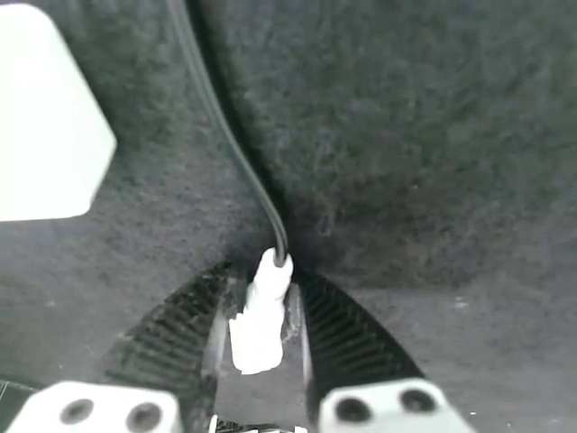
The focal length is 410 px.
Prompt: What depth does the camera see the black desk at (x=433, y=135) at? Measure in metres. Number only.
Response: 0.071

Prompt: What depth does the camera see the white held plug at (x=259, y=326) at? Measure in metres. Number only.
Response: 0.120

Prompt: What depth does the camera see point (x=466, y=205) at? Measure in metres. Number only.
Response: 0.083

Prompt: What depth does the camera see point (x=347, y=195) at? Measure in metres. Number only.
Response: 0.086

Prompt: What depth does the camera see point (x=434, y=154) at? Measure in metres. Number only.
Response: 0.074

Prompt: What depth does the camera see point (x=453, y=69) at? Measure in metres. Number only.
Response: 0.061

